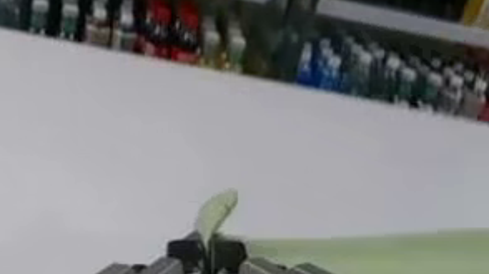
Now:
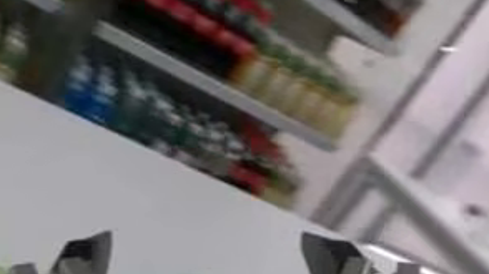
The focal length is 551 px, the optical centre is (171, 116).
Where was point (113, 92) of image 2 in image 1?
[338, 62]
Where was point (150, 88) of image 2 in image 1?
[375, 49]
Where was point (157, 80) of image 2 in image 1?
[381, 39]
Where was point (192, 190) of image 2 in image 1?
out of view
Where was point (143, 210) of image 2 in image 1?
out of view
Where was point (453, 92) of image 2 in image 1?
out of view
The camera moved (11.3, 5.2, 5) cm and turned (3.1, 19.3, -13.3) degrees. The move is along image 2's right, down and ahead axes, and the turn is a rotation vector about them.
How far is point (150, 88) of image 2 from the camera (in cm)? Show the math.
Same point in image 1: (375, 49)
Lens distortion: small
With the camera's turn undone = (375, 49) rotated by (-3.1, -19.3, 13.3) degrees = (188, 107)
Shift in x = 188 - 150 = 38 px
Pixels from centre = 188 - 171 = 17 px
Depth = (focal length * move right - pixels from centre * move ahead) / shift = (551 * 11.3 - 17 * 5) / 38 = (6226.3 - 85) / 38 = 6141.3 / 38 = 161.6 cm
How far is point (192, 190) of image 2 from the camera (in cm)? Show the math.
Same point in image 1: out of view, so can't triangulate
Estimated depth ≈ 57.8 cm
